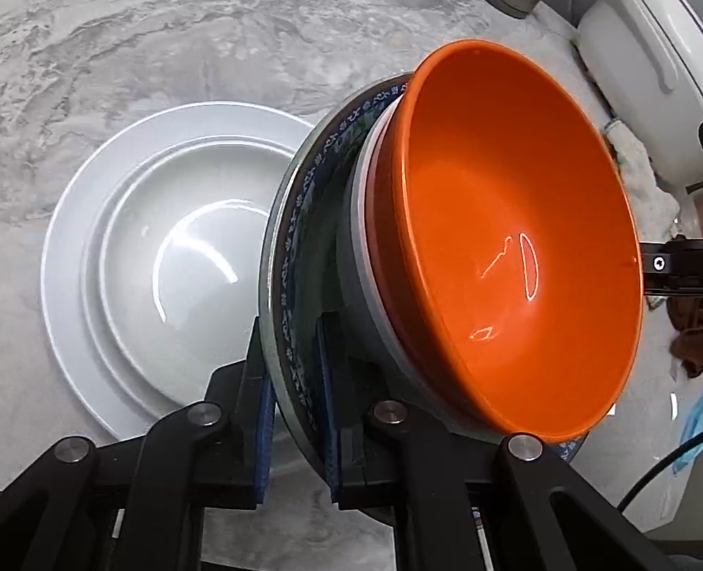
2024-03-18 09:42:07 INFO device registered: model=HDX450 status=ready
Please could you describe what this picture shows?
A black gripper is at a tilted stack of bowls, with an orange one on top and a blue-patterned one beneath, beside white dishes on a grey marble-look surface.
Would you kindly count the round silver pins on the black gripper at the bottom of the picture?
There are four round silver pins on the gripper.
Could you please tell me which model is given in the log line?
The model given in the log line is HDX450.
Along the optical axis, what's the offset from the blue-patterned bowl at pixel [304, 218] to the point at [226, 188] (cm)? Digits only.
12.8
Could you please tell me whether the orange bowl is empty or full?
The orange bowl is empty.
Report the depth value at the point at [233, 52]. Use cm. Digits only.
29.0
